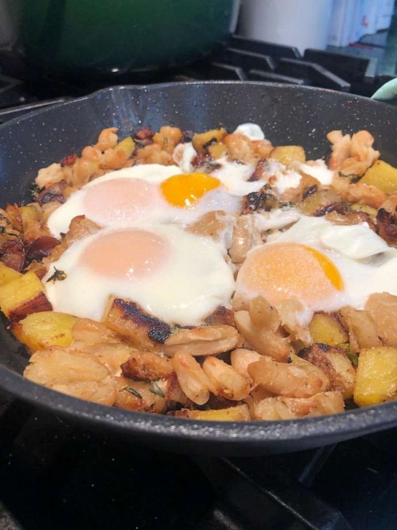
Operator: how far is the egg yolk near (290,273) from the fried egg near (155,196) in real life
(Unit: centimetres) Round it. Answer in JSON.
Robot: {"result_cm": 10}
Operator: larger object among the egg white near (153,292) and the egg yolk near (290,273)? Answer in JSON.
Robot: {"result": "egg white"}
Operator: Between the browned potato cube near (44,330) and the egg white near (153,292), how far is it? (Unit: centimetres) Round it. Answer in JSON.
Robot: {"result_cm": 5}
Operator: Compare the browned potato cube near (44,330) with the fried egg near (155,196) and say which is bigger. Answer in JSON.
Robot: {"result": "fried egg"}
